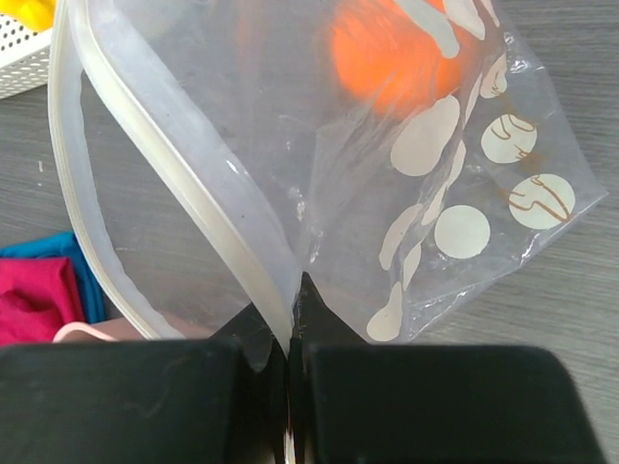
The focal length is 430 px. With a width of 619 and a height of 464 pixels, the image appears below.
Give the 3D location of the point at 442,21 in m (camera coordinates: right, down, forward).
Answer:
(0.082, -0.131, 0.263)

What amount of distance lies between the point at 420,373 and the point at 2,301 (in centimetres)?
44.3

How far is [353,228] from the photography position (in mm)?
290

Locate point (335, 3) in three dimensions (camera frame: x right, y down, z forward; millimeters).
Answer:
(18, -156, 288)

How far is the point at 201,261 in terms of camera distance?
13.10 inches

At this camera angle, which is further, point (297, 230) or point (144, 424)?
point (297, 230)

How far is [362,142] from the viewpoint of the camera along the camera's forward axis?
28.2cm

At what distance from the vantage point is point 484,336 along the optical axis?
26.8 cm

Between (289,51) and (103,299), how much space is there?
26.7 centimetres

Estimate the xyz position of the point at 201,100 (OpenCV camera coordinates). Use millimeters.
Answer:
(-73, -89, 285)

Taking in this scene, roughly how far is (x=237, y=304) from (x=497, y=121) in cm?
21.7

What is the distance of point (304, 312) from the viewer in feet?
0.334

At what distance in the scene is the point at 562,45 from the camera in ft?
0.794

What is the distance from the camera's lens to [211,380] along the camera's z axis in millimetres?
34

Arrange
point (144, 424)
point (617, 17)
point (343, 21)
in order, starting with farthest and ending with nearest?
point (343, 21) > point (617, 17) > point (144, 424)

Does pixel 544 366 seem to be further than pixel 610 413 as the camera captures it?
No

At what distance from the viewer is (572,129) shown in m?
0.243

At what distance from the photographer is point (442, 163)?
0.269m

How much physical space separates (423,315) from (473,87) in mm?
146

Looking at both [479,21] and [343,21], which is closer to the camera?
[479,21]

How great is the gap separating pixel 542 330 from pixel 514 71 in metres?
0.155

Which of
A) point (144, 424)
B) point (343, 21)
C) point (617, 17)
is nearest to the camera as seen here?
point (144, 424)

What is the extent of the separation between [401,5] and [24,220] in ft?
1.305
